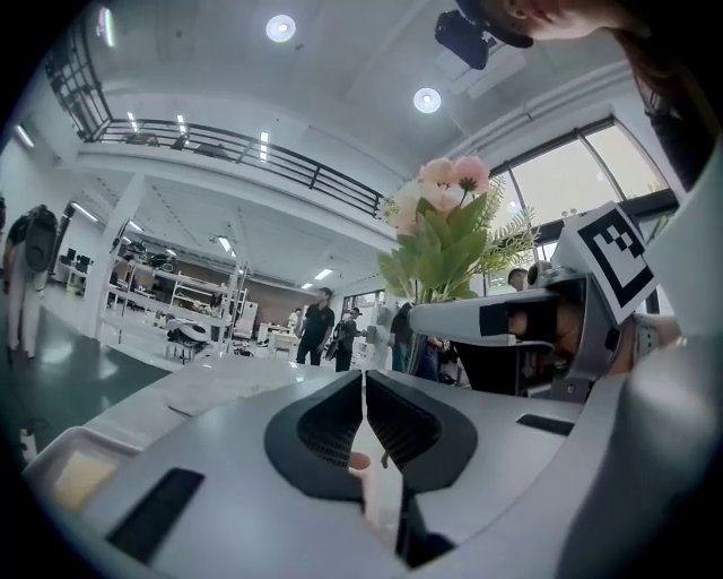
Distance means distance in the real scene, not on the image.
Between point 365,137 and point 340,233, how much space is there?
251.5cm

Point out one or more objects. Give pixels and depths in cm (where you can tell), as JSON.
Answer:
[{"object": "vase", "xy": [364, 481]}, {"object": "bouquet", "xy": [445, 226], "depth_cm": 13.0}]

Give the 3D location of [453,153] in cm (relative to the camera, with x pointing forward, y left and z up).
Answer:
(273.9, -186.3, 277.6)

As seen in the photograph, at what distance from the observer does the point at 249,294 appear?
16.534ft

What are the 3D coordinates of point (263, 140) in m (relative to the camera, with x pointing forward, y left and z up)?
(2.108, 1.689, 2.490)

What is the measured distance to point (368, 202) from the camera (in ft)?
10.139

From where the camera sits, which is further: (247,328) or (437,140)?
(247,328)

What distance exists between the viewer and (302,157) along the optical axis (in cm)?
244.4

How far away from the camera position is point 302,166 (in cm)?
241.2

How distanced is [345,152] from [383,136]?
3.074 ft

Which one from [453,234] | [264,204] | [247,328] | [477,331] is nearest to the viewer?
[477,331]

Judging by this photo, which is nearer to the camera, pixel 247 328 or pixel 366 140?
pixel 366 140

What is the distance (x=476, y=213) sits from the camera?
0.422 feet

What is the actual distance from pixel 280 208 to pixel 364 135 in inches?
105.13

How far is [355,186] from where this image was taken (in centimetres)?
301.1

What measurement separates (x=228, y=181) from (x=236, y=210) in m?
0.773

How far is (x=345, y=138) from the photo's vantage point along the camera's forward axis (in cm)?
303.3

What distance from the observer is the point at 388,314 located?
3.539 metres
